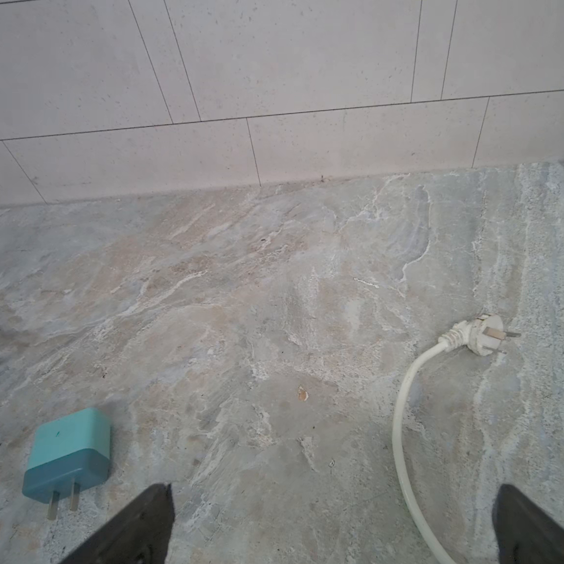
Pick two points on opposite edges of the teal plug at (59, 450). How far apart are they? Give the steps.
Real size ≈ 5.7 cm
Edge pixels: (37, 428), (94, 485)
Apparent size = sqrt((94 - 37)^2 + (485 - 428)^2) = 81 px
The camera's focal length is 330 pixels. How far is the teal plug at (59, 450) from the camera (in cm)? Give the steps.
Distance = focal length * real size / apparent size = 330 * 5.7 / 81 = 23.2 cm
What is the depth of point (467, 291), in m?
0.313
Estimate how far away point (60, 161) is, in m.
0.466
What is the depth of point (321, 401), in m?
0.256
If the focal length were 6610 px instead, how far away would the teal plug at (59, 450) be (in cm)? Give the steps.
Distance = focal length * real size / apparent size = 6610 * 5.7 / 81 = 465.1 cm
